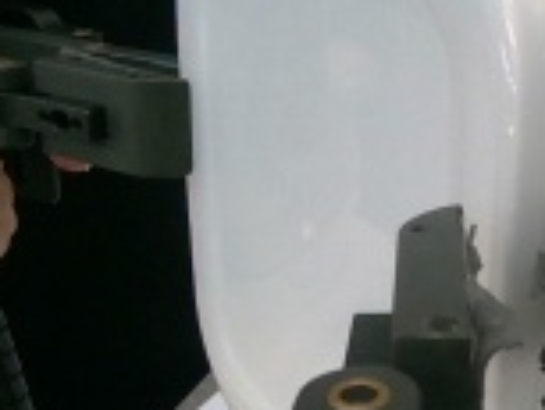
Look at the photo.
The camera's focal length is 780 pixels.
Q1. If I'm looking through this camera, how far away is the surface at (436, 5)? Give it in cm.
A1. The camera is 11.1 cm from the surface at (436, 5).

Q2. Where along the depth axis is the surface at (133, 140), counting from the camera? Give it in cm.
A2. That's 21.3 cm.

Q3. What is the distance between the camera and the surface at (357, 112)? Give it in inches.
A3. About 6.1 in.

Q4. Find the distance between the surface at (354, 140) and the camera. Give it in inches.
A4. I'd estimate 6.3 in.

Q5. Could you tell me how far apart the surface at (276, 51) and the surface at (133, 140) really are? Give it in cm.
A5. Looks like 5.3 cm.

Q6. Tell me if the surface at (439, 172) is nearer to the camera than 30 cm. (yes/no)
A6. Yes

